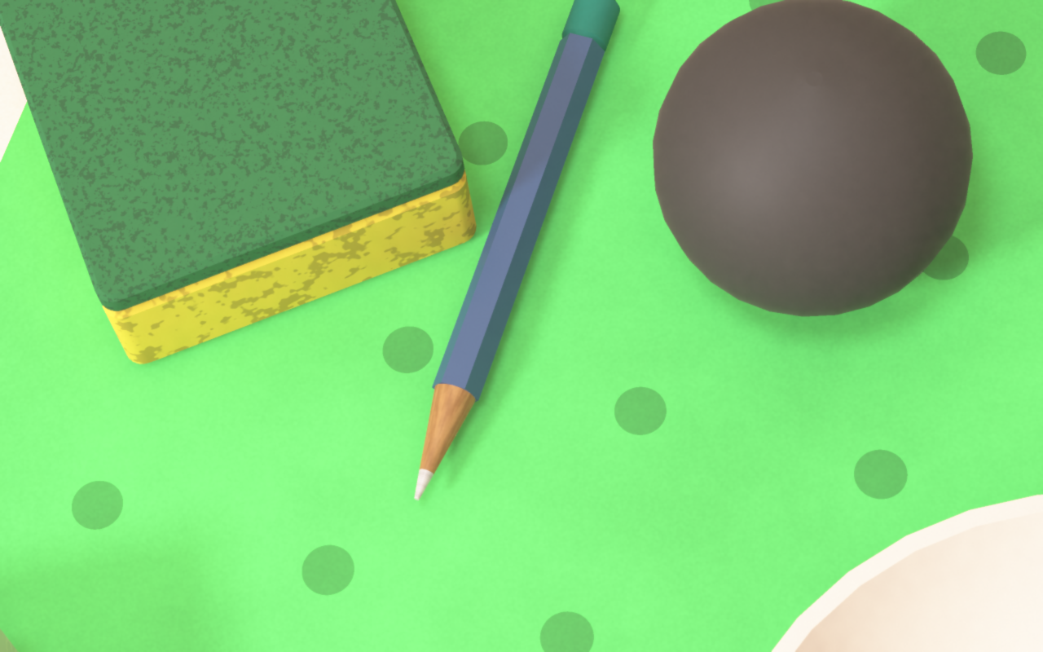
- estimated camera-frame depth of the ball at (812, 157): 473 mm
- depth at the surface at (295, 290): 520 mm
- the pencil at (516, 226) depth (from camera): 522 mm
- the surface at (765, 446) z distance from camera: 509 mm
